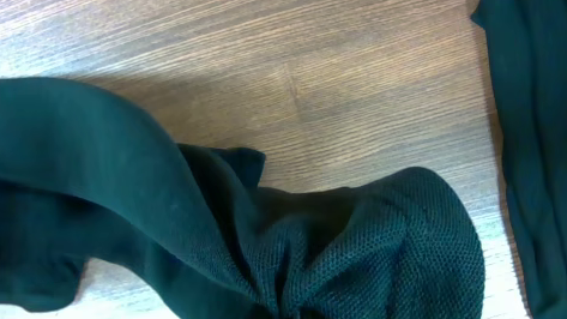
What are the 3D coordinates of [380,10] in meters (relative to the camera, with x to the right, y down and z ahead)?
(0.086, -0.132, 0.348)

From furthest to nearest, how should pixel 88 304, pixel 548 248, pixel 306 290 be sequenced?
pixel 88 304
pixel 548 248
pixel 306 290

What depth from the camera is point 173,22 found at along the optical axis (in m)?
0.35

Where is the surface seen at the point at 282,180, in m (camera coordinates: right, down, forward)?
(-0.001, 0.020, 0.362)

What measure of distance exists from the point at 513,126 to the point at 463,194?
0.07m

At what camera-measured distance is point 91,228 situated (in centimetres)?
35.3

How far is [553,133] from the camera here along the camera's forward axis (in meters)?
0.34

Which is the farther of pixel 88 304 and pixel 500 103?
pixel 88 304

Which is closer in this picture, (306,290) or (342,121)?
(306,290)

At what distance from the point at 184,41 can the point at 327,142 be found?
6.26 inches

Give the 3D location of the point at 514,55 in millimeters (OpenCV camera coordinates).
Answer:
(199, -89, 335)

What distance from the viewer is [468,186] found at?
0.36m

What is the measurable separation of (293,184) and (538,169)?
0.714 ft

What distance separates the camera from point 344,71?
353 mm

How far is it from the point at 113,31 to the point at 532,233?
0.42 meters

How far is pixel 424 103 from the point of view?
35.4 cm

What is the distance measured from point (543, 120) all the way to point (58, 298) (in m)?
0.47

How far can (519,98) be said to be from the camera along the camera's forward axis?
1.113ft

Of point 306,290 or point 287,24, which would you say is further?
point 287,24

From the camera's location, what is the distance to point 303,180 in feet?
1.19

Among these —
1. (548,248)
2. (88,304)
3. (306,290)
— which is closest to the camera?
(306,290)

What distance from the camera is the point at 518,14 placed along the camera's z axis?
0.33 metres

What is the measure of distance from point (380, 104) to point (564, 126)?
15.7 centimetres
